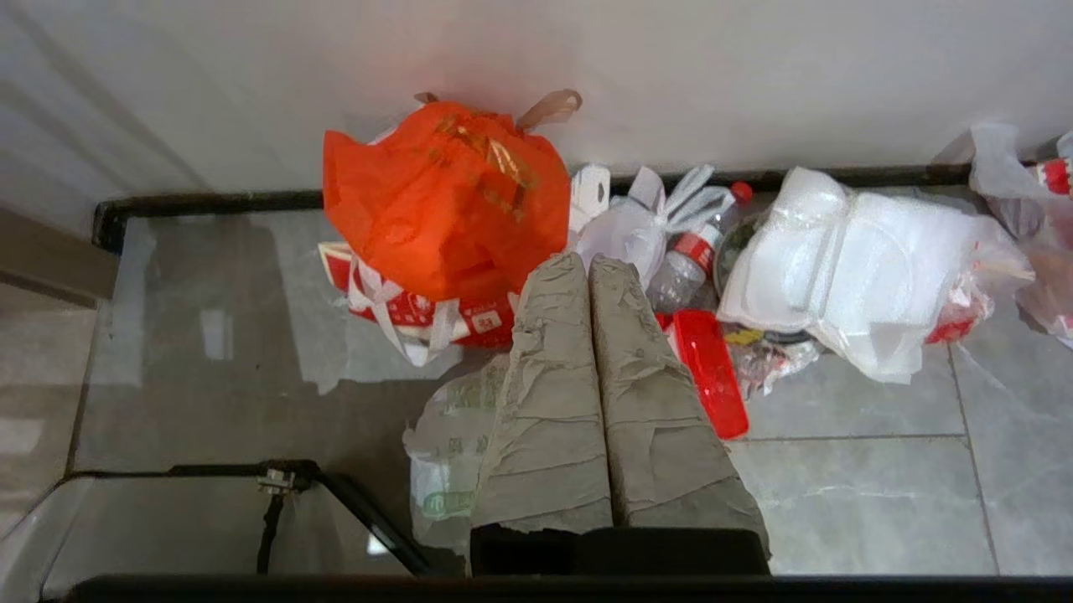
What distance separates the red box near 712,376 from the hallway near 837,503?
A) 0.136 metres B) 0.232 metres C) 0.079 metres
B) 0.232 metres
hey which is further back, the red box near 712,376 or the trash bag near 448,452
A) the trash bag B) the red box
B) the red box
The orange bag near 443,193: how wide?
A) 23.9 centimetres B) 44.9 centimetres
A) 23.9 centimetres
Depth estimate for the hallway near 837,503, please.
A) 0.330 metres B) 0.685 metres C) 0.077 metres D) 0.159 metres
B) 0.685 metres
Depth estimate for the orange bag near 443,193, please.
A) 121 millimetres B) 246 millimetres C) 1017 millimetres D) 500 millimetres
D) 500 millimetres
